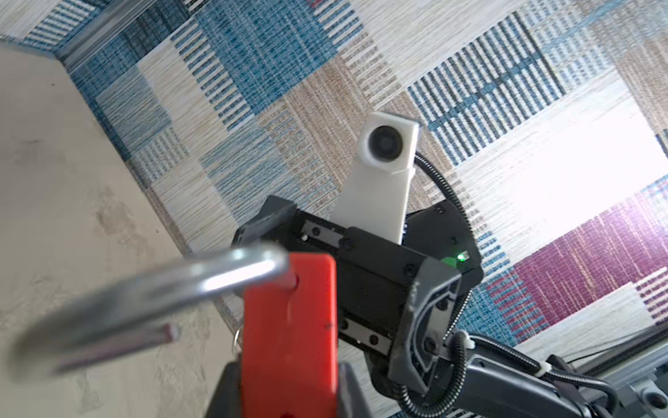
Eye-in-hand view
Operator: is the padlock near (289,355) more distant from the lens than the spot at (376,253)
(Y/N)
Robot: N.
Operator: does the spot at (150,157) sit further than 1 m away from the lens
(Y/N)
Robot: N.
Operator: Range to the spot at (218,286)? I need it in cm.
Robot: About 8.2 cm.
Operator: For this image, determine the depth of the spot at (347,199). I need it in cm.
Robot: Roughly 26.7 cm from the viewpoint.
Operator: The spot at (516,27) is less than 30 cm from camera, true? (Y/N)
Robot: N.
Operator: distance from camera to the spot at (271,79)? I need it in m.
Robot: It's roughly 0.687 m from the lens.
